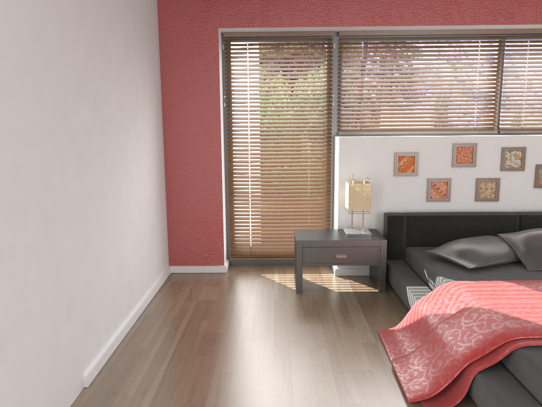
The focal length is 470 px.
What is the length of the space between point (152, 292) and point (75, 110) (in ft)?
5.69

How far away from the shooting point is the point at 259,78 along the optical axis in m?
4.13

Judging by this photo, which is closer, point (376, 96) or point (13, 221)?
point (13, 221)

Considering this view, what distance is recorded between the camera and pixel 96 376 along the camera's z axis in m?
2.47

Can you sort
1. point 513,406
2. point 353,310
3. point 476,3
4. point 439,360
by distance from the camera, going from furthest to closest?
point 476,3
point 353,310
point 439,360
point 513,406

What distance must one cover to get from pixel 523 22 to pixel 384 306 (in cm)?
260

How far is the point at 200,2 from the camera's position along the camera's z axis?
3868 millimetres

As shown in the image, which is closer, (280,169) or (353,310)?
(353,310)

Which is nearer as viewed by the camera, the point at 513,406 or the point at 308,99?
the point at 513,406

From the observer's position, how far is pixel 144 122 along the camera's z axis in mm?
3471

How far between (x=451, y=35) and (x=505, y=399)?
319 centimetres

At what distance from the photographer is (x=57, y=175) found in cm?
210

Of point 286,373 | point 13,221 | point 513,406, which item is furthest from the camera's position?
point 286,373

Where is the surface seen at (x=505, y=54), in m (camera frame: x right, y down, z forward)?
(2.03, -1.29, 4.07)

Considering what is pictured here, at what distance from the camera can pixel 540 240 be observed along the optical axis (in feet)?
10.8

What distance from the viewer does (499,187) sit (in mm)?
3980

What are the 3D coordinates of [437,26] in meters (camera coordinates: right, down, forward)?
(1.38, -1.47, 3.89)

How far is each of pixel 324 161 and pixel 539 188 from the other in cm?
183

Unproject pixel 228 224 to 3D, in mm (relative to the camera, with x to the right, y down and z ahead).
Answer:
(-392, 200, 4376)

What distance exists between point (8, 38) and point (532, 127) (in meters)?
4.10

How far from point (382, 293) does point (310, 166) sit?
1.33 metres

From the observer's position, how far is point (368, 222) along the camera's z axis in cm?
404

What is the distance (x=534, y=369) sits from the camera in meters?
1.93
